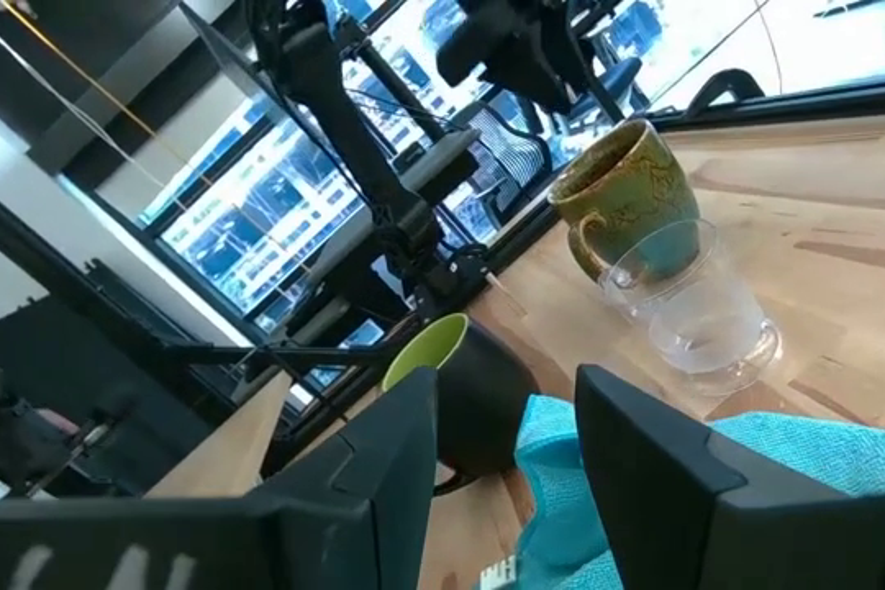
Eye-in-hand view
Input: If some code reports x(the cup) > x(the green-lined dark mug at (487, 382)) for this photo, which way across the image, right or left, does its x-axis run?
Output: right
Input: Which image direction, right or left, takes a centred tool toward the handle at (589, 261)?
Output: right
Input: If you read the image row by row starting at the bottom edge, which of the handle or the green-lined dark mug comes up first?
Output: the green-lined dark mug
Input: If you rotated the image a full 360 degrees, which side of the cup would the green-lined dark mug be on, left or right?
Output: left
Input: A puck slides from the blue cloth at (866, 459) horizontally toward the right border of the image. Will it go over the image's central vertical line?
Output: no
